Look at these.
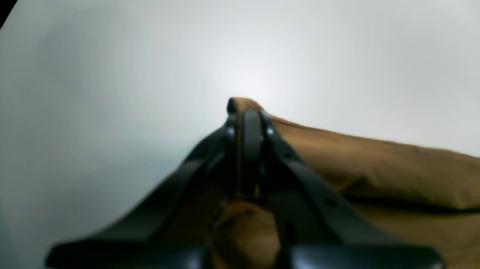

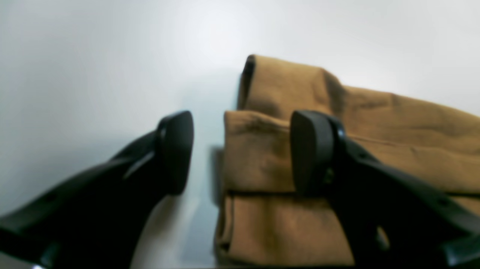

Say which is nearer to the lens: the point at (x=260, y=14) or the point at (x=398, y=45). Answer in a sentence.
The point at (x=260, y=14) is closer to the camera.
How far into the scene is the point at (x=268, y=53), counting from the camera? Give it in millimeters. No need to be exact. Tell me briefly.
Close to 161 millimetres.
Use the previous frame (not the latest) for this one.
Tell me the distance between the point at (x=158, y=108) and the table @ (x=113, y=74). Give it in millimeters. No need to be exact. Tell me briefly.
Around 64 millimetres.
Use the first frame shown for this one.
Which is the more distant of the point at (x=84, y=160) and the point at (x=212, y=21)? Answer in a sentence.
I'd go with the point at (x=212, y=21).
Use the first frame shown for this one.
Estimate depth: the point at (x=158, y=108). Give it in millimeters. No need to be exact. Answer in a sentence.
Its depth is about 193 millimetres.
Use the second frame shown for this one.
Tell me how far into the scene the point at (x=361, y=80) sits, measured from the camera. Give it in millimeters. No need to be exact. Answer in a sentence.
It's about 178 millimetres away.
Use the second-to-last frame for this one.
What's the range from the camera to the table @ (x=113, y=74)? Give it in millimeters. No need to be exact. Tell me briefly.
Roughly 204 millimetres.
